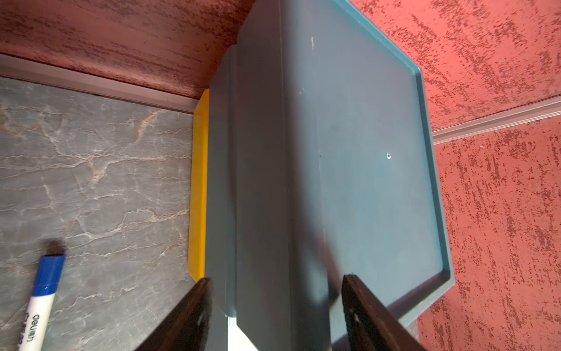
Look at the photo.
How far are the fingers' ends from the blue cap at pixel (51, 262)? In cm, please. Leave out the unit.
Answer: 22.7
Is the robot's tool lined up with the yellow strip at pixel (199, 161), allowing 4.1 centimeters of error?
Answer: No.
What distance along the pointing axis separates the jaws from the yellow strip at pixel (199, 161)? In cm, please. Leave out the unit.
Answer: 14.8
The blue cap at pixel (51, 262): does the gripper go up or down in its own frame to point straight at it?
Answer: down
